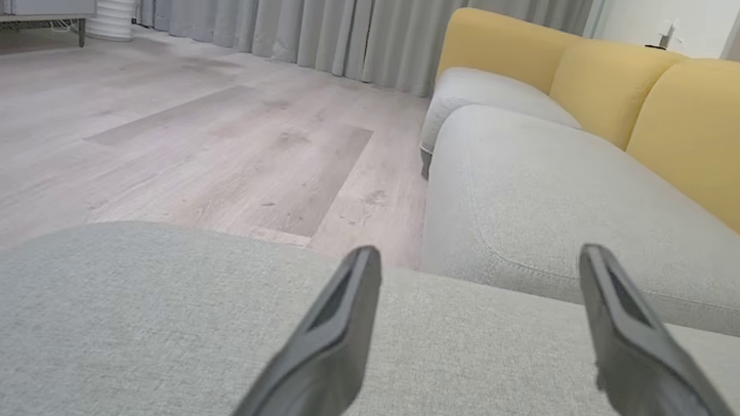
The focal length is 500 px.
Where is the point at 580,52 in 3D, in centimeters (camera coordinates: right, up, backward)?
(97.7, 73.6, -222.8)

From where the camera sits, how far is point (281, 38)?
359.9 cm

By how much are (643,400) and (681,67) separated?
162.5 centimetres

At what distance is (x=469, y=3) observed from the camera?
3.366 metres

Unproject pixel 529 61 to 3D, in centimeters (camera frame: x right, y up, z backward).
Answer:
(86.6, 80.7, -266.2)

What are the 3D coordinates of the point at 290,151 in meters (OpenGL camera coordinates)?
(-0.269, 0.199, -1.873)

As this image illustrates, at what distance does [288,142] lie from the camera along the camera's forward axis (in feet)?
6.433

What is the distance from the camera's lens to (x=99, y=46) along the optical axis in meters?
2.814

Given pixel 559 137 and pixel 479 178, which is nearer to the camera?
pixel 479 178

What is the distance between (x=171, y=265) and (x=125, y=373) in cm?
12.4

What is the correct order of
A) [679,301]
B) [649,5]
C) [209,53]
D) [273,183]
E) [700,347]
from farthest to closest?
[209,53] > [649,5] > [273,183] > [679,301] > [700,347]

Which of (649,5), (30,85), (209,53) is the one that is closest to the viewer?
(30,85)

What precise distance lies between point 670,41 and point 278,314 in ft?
7.372

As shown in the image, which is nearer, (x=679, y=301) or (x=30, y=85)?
(x=679, y=301)

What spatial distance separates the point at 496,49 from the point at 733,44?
137.4 centimetres

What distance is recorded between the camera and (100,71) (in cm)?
235.9

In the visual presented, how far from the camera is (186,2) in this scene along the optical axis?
3.586 metres

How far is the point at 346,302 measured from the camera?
0.091 m

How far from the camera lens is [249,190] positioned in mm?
1484

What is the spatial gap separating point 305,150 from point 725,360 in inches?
65.71

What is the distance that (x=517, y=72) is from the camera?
8.866 feet

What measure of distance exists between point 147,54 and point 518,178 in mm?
2563
